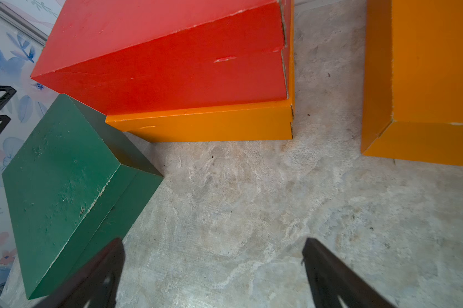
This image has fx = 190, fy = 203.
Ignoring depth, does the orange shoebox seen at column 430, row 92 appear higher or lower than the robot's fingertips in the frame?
higher
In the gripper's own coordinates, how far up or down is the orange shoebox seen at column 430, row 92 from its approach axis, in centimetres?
5.1 centimetres up
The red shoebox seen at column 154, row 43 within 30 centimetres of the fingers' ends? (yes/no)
yes
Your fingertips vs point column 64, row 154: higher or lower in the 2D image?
lower
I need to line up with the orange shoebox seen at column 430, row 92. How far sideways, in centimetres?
19.1 centimetres right
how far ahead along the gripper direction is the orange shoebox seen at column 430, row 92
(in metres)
0.109 metres
